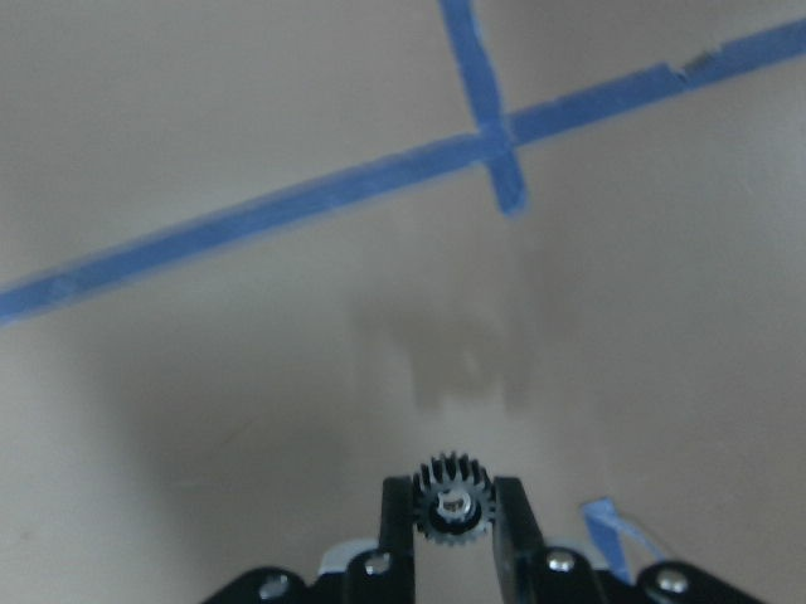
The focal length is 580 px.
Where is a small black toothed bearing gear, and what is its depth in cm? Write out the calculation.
Location: (455, 496)
Edges: (452, 453), (455, 544)
Span in the image = √((455 − 452)² + (544 − 453)²) = 91 px
Real span ≈ 2.3 cm
Depth = focal length × real span ÷ span in the image = 580 × 2.3 ÷ 91 = 14.7 cm
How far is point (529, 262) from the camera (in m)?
0.183
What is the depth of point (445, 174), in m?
0.176
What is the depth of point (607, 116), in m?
0.174
